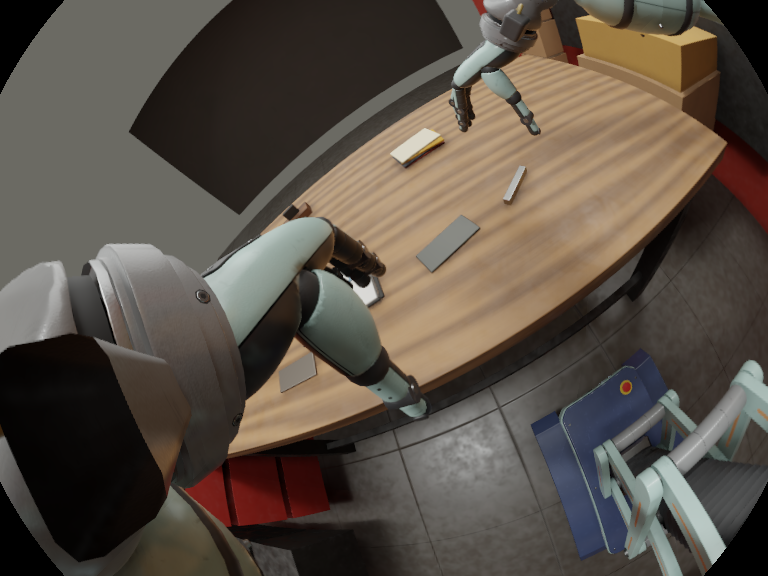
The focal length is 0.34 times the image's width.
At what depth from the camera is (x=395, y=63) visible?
3078 millimetres

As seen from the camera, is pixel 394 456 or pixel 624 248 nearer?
pixel 624 248

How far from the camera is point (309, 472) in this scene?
92.5cm

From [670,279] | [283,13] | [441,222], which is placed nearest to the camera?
[441,222]

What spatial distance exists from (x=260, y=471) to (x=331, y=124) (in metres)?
4.533

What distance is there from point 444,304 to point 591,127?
0.490 meters

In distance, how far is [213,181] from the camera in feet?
12.103

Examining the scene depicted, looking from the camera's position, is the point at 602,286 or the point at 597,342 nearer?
the point at 597,342

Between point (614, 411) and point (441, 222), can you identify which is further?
point (614, 411)

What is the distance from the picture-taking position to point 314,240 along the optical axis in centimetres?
10.5

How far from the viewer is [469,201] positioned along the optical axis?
0.431 meters

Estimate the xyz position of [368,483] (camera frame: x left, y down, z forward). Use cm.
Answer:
(7.7, 97.0, 103.1)

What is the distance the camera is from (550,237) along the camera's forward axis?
31.9cm

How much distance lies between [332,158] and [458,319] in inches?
125.75

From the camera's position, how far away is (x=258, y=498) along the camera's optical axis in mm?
651

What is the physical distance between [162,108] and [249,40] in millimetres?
1761

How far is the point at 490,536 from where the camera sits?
0.641 metres

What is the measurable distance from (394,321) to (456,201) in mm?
246

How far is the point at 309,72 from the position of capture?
2887 mm

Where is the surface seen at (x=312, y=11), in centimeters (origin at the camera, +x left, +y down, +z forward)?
(103.5, -400.2, 209.6)

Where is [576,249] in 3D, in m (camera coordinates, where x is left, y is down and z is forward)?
(-0.268, -0.054, 0.289)

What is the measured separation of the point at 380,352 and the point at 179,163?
5186 millimetres

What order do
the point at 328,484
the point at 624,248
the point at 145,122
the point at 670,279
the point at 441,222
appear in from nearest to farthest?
the point at 624,248 < the point at 441,222 < the point at 670,279 < the point at 328,484 < the point at 145,122
